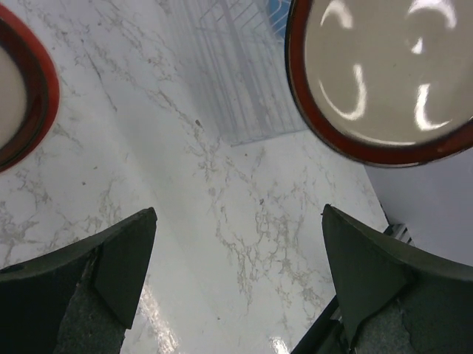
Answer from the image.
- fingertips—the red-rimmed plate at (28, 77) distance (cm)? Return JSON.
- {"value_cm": 28.5}
